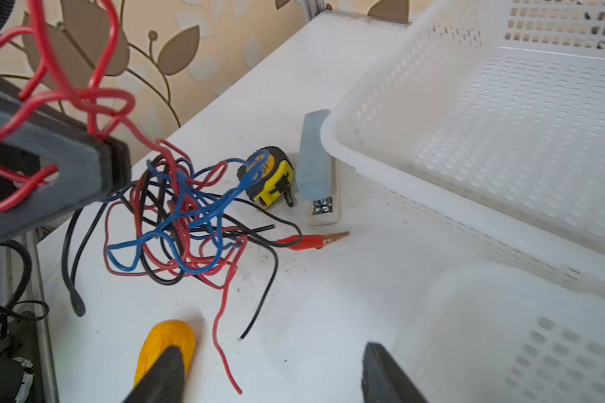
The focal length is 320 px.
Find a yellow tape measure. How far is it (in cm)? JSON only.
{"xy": [269, 175], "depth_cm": 40.1}
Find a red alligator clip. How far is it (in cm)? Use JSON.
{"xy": [309, 240], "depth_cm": 36.0}
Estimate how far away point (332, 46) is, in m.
0.606
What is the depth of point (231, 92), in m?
0.630
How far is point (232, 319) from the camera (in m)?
0.340
